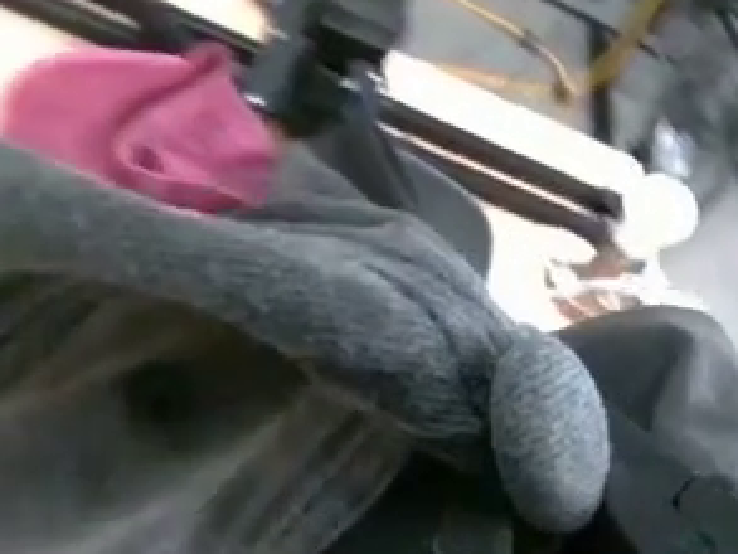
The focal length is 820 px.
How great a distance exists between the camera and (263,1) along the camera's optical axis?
876mm

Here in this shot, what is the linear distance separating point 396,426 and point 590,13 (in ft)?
11.128

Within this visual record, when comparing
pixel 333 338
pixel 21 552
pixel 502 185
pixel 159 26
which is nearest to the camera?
pixel 333 338

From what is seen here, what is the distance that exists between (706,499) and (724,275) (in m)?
2.664

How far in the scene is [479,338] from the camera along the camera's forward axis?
87 millimetres

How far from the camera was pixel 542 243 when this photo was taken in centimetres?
82.0

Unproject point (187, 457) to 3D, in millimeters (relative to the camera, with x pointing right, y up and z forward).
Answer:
(-23, -23, 108)

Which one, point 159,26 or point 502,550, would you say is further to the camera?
point 159,26

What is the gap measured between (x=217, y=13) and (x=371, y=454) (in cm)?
81.4

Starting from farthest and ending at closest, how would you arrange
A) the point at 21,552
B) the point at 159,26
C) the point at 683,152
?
the point at 683,152 → the point at 159,26 → the point at 21,552

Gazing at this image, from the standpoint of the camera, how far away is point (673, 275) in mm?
2390

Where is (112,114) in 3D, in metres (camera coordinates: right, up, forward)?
(-0.197, 0.127, 0.657)

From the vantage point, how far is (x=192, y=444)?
10.8 centimetres

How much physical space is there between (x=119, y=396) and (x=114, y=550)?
20 millimetres

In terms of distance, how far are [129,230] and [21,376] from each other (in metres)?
0.031

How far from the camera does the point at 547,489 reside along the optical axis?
72mm

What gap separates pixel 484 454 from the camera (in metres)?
0.078

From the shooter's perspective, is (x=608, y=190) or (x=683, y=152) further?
(x=683, y=152)

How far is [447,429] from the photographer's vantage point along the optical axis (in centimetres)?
8.2

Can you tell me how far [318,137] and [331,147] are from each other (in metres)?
0.018

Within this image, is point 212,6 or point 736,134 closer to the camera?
point 212,6

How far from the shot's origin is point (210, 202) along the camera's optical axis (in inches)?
25.25

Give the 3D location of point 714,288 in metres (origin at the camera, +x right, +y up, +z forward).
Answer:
(1.069, -0.035, 2.427)
